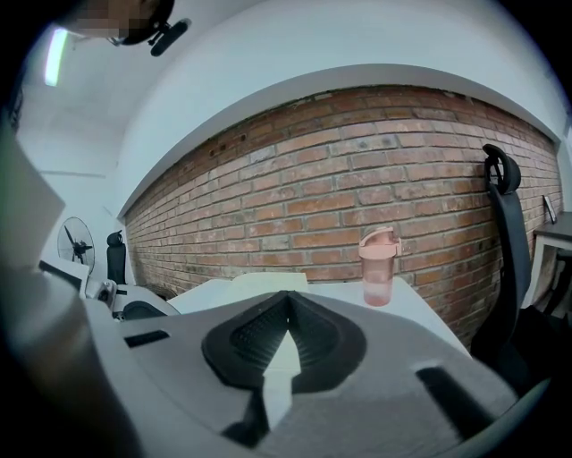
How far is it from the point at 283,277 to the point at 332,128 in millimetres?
537

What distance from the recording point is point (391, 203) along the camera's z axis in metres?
0.359

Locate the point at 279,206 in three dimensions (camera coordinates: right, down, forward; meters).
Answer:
(-0.031, -0.066, 0.478)

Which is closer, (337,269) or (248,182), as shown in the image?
(337,269)

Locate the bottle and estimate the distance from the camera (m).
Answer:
[380,266], 0.258 m

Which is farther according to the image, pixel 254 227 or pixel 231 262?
pixel 231 262

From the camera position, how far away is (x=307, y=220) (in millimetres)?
447

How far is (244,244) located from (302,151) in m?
0.422

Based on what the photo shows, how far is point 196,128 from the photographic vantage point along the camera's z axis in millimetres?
432

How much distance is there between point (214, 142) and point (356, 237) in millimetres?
760

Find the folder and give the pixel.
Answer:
(267, 282)

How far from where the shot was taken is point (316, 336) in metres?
0.067

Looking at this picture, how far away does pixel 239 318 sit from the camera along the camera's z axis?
6.2 centimetres

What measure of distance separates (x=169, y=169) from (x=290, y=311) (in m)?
1.138

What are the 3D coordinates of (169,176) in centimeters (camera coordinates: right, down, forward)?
(-81.9, -33.1, 72.4)

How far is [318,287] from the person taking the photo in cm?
42.2

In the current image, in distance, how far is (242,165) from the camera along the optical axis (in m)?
0.521

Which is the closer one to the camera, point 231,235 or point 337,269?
point 337,269

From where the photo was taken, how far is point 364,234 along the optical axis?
15.44 inches
